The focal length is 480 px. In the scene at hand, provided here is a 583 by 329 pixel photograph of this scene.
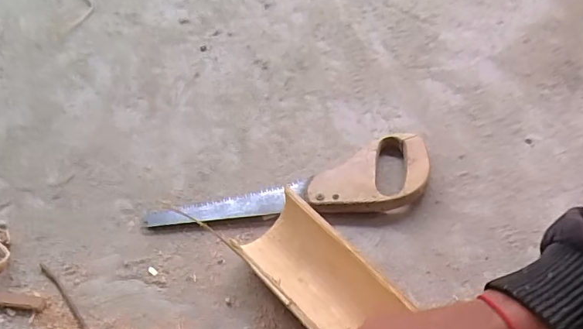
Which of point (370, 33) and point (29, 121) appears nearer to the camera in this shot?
point (29, 121)

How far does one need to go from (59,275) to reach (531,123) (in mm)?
567

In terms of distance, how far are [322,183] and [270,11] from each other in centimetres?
34.4

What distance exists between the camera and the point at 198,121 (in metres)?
0.606

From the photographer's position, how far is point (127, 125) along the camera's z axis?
1.965 feet

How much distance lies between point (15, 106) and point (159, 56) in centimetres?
19.6

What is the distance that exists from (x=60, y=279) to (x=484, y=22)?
2.185 ft

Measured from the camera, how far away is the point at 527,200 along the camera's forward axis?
0.523 m

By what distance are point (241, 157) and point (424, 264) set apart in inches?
9.55

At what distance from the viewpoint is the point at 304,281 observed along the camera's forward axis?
1.507 feet

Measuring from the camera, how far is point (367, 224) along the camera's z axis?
0.508m

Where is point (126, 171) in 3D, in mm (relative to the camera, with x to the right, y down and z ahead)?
(-192, 9, 555)

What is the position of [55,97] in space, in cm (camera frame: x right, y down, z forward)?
(-30.8, -8.6, 63.1)

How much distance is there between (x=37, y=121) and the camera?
607mm

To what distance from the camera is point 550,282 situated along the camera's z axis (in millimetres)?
260

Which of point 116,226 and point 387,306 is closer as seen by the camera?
point 387,306

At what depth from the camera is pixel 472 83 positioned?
63.8cm

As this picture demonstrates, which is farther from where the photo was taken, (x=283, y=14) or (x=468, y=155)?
(x=283, y=14)

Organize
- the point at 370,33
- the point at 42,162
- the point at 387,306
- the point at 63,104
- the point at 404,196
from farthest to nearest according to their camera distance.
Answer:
1. the point at 370,33
2. the point at 63,104
3. the point at 42,162
4. the point at 404,196
5. the point at 387,306

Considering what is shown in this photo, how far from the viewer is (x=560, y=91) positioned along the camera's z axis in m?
0.626

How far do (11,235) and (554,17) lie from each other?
2.550 feet

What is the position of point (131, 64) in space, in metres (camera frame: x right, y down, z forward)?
(-0.224, -0.139, 0.680)

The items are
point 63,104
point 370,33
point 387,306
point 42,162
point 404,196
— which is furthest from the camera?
point 370,33
